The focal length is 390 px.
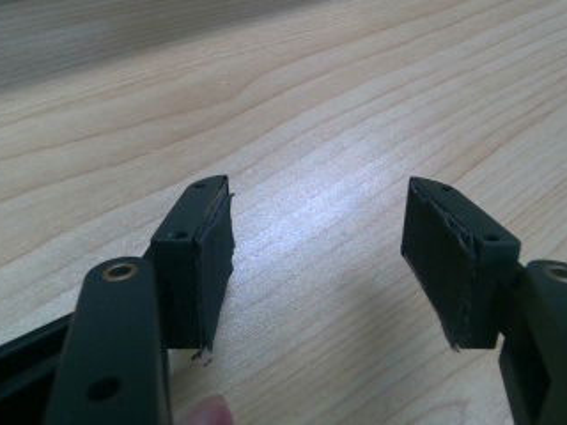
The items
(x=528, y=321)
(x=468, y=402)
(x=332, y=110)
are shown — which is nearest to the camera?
(x=528, y=321)

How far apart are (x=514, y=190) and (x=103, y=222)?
146 mm

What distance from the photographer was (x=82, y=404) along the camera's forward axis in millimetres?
46

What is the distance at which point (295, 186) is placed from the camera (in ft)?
0.422

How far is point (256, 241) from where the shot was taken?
0.385ft

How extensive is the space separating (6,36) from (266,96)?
91 mm

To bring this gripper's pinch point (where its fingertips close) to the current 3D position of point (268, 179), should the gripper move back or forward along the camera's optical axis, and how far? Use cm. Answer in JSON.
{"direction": "forward", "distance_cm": 2.0}

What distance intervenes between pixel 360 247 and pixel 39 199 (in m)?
0.096

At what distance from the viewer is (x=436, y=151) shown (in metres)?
0.148

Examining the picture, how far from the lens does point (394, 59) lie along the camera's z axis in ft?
0.552

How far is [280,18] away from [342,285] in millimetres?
119

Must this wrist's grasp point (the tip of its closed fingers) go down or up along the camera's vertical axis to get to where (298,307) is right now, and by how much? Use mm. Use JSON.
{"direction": "down", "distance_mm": 32}

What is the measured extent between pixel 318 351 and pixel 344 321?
0.039 ft

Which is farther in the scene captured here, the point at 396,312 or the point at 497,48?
the point at 497,48

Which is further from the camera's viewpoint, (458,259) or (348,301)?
(348,301)

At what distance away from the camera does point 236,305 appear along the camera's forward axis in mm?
108

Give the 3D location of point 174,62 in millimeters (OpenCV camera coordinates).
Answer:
(-40, -55, 143)

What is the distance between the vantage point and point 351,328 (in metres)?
0.110

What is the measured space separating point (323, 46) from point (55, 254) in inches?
5.00

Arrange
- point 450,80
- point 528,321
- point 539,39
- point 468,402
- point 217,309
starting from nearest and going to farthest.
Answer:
point 528,321 → point 217,309 → point 468,402 → point 450,80 → point 539,39

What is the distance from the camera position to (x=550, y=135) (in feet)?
0.542

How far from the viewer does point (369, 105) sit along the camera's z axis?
15.2 cm

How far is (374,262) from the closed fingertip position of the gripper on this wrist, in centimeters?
3.3

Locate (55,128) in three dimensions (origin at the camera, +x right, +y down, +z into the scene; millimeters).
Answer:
(-71, -26, 122)

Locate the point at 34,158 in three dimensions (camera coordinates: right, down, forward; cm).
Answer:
(-7.4, -1.6, 11.6)

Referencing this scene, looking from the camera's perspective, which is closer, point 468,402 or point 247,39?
point 468,402

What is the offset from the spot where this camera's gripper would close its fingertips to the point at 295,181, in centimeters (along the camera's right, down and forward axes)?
(-0.4, -0.6, 2.2)
